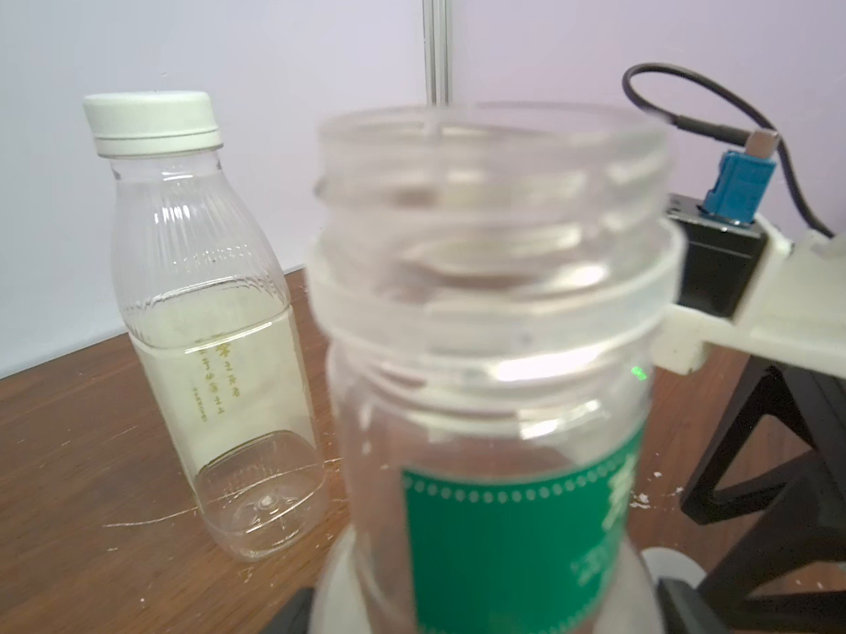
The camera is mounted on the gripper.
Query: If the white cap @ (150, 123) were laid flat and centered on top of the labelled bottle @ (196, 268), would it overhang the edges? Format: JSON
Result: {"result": "no"}
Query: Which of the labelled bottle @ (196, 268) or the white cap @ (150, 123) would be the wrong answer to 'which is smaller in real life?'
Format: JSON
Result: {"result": "the labelled bottle"}
